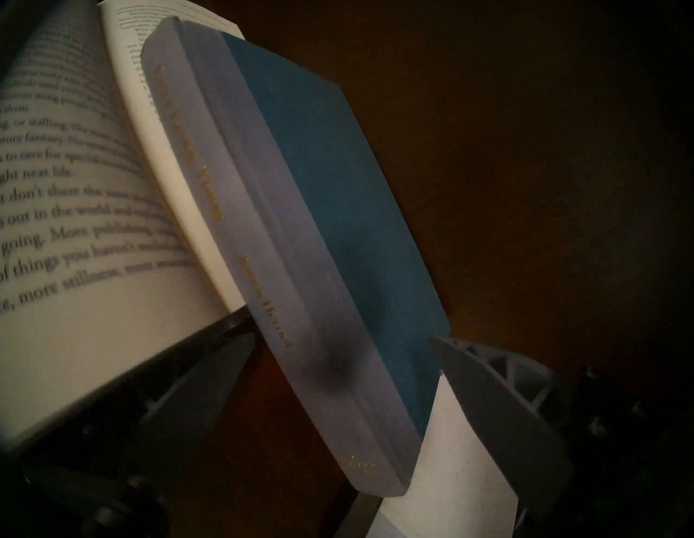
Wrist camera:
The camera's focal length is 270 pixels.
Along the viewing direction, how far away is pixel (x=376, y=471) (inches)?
4.3 in
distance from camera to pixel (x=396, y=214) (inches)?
8.7 in
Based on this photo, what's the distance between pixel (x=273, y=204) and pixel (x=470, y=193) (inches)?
6.6 in
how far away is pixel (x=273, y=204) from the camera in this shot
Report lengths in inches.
4.0 in
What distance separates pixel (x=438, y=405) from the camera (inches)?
7.8 in
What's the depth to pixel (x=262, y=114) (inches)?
4.5 in
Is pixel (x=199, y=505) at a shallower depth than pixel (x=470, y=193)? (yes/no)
Yes
